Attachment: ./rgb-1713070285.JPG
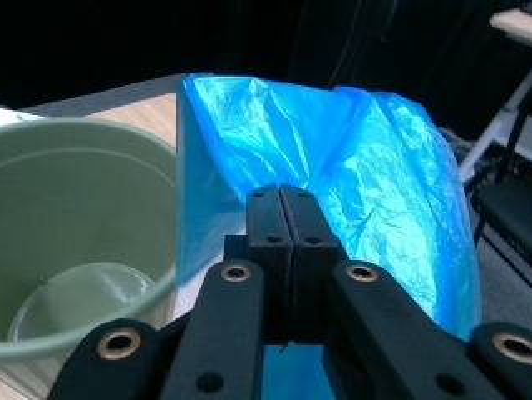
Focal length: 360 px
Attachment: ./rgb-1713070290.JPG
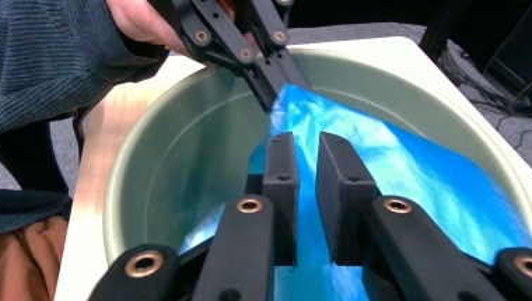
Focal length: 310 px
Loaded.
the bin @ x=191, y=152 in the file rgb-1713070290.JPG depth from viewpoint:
0.223 m
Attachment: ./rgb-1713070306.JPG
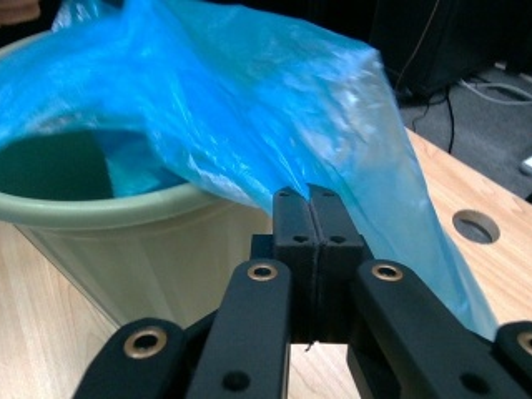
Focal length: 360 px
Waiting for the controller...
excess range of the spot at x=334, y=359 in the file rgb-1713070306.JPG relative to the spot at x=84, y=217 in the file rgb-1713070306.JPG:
0.161 m
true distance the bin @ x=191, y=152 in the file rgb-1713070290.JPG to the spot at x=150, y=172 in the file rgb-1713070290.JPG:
0.046 m
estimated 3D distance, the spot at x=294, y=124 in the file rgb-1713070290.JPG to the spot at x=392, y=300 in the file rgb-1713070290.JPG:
0.084 m
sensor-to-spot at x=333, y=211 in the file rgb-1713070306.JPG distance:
0.093 m
